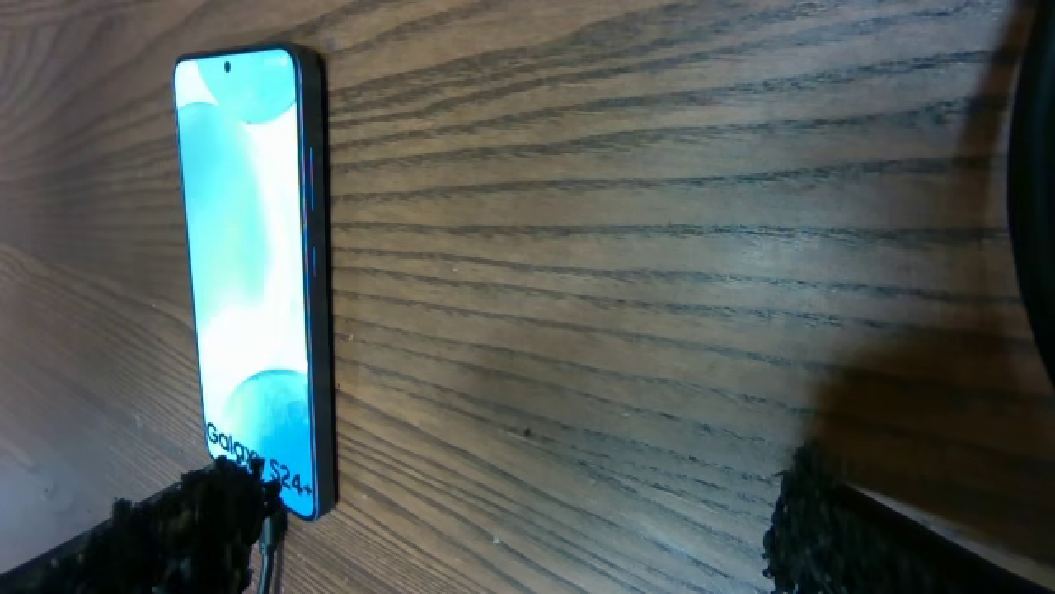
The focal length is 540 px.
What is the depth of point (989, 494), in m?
0.090
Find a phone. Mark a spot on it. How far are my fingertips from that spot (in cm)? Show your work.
Where the fingertips would meet: at (521, 491), depth ≈ 9.5 cm
Phone: at (251, 96), depth ≈ 16.4 cm
Forward = object depth - fingertip depth = 16.4 - 9.5 = 6.9 cm
Right of the fingertips ≈ -8.4 cm
Down from the fingertips ≈ -9.6 cm
Distance = √(forward² + right² + down²) = √(6.9² + (-8.4)² + (-9.6)²) = 14.5 cm
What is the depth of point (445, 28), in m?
0.133
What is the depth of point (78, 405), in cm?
31.9
